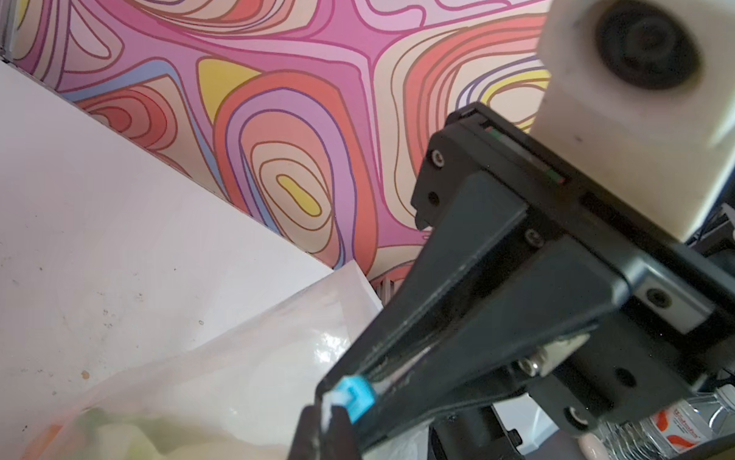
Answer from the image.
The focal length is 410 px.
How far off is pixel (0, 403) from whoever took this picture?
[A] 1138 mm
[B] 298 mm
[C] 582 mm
B
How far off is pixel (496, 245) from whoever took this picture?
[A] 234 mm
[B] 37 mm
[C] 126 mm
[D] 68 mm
C
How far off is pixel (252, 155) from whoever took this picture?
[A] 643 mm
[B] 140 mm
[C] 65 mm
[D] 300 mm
A
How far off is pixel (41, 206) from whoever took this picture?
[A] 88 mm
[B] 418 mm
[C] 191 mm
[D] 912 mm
B
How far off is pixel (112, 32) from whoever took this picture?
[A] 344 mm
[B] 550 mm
B
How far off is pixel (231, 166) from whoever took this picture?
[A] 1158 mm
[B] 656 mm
B
